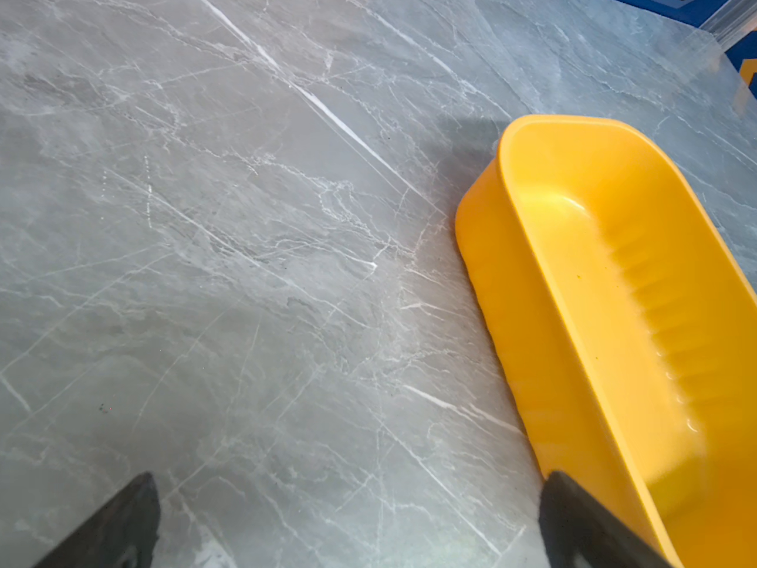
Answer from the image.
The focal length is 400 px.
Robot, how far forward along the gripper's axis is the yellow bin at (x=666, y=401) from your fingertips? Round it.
14 cm
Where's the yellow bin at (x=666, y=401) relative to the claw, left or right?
right
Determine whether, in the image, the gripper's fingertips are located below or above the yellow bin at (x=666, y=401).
below
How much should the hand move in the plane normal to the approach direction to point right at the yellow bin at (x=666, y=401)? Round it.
right 22 cm; down 11 cm
